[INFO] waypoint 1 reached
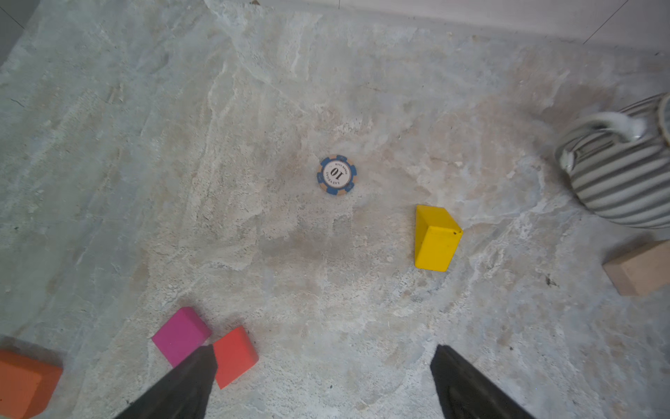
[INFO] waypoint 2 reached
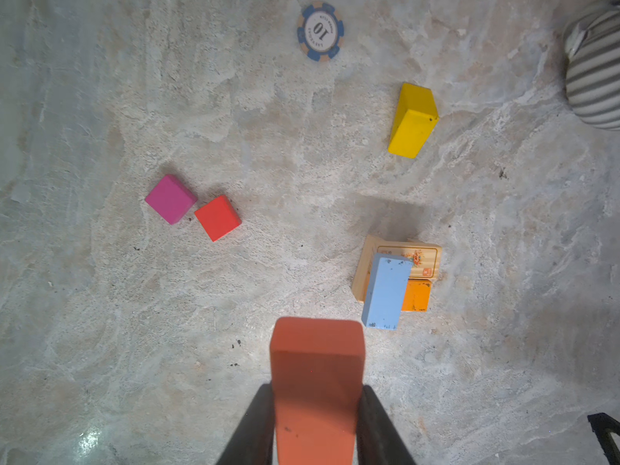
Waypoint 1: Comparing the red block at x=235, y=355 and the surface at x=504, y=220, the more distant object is the surface at x=504, y=220.
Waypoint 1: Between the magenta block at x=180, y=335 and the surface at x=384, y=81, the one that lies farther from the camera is the surface at x=384, y=81.
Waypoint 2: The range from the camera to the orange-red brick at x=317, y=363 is 0.078 metres.
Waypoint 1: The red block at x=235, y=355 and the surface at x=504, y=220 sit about 0.269 metres from each other.
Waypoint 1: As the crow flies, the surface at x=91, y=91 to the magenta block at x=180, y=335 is 0.270 metres.
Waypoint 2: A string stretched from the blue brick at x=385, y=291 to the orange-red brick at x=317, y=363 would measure 0.153 metres.
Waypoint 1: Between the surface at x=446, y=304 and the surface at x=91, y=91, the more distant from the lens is the surface at x=91, y=91.
